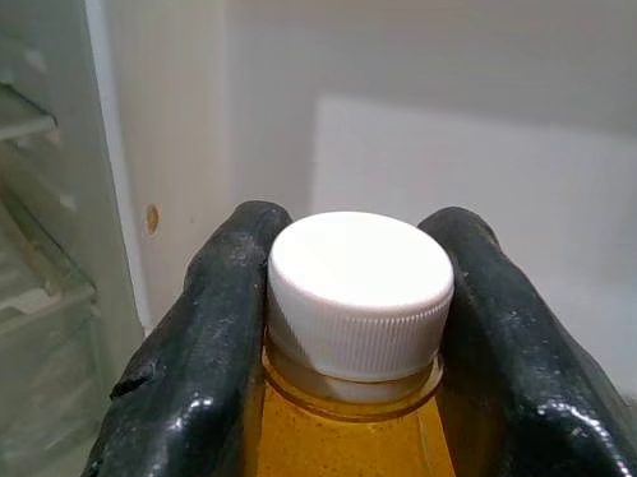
The white cap located at (x=360, y=287) appears at a camera distance of 2.8 inches.
The estimated depth of point (x=439, y=348) from the camera is 3.2 inches.
The distance from the camera to point (x=485, y=156) is 10.9 inches.
The distance from the camera to point (x=360, y=461) is 3.1 inches.
Relative to the camera, point (x=227, y=137) sits at a depth of 12.0 inches.
From the viewpoint of this photo, point (x=170, y=74) is 10.1 inches away.
